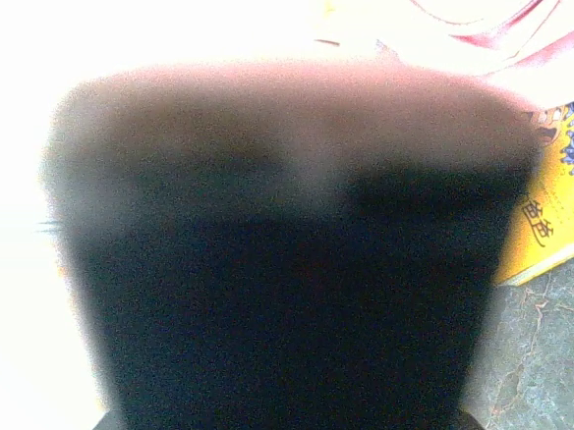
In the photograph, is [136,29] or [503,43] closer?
[503,43]

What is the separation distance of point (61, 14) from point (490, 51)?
1.856 ft

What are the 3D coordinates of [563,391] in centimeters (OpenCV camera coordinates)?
(19.4, 12.4, 26.5)

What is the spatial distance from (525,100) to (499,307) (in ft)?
0.597

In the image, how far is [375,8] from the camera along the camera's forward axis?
0.299 m

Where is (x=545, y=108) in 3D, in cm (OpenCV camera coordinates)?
(16.2, -6.7, 23.8)

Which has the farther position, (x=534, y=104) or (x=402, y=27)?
(x=402, y=27)

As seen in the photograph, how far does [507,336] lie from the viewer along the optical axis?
32.1cm

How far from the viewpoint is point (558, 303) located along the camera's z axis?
26.5 centimetres

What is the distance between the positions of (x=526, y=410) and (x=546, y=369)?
0.050 metres

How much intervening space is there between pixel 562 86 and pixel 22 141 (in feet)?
2.594

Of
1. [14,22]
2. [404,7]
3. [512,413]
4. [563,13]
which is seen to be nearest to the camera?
[563,13]

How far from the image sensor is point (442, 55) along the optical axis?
252mm

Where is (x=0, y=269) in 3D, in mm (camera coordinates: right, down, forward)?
(-618, 118, 823)

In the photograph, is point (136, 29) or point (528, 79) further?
point (136, 29)

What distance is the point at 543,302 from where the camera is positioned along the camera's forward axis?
280 millimetres

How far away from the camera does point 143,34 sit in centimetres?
56.2

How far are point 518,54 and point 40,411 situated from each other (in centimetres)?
86.1

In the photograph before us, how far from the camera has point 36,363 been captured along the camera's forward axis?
728mm

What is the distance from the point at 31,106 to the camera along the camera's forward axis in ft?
2.082

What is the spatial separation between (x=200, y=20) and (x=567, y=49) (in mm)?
492

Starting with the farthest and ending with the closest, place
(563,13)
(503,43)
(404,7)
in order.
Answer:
(404,7) → (503,43) → (563,13)

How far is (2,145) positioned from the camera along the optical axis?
0.689 m
